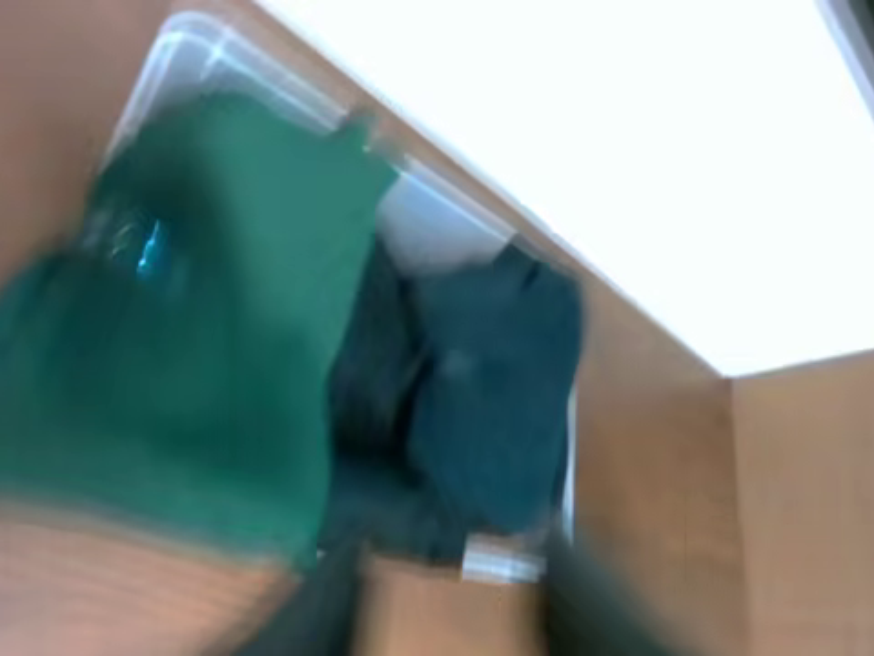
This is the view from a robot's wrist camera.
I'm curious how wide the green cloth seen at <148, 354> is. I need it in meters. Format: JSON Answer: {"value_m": 0.152}
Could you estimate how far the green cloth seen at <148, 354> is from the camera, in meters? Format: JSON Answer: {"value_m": 0.266}
